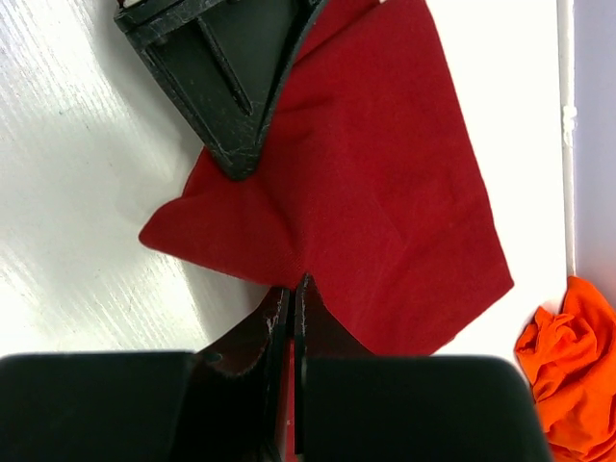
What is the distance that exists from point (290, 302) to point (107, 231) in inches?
4.70

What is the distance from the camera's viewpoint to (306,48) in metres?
0.202

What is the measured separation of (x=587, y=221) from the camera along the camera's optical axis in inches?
17.01

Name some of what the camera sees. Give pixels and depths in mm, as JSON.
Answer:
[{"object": "orange t-shirt", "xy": [570, 365], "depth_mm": 426}, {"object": "dark crimson red t-shirt", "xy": [385, 193], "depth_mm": 236}]

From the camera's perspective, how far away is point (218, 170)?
18.8 centimetres

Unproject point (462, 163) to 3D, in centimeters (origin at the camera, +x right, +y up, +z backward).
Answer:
(10.6, 4.9, -26.4)

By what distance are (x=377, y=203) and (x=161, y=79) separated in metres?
0.136

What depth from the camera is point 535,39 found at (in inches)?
12.73

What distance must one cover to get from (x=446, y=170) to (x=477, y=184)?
0.031 m

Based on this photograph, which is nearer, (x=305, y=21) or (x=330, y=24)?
(x=305, y=21)

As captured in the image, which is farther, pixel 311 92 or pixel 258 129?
pixel 311 92

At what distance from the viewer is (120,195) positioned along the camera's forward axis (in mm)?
185

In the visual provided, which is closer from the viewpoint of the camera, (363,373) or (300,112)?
(363,373)

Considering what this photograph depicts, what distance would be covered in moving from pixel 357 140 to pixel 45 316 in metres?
0.185

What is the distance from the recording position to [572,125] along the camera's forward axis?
39.0cm

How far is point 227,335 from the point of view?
8.9cm

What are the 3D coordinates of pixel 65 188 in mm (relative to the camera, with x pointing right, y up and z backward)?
(-112, 21, -172)

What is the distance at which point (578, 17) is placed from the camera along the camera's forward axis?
0.347 m
